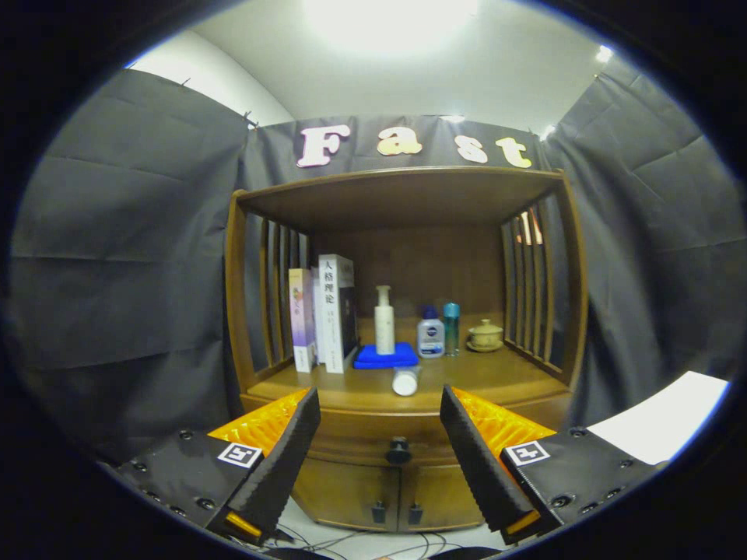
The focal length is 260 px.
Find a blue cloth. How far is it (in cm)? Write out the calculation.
Position in the image: (372, 360)
Edge pixels: (356, 358), (415, 353)
Apparent span = sqrt((415 - 356)**2 + (358 - 353)**2) = 59 px
Real span ~ 12.7 cm
Distance from the camera = focal length * real span / apparent span = 260 * 12.7 / 59 = 56.0 cm
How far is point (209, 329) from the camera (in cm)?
76.3
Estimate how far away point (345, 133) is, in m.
1.149
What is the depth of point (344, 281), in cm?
53.9
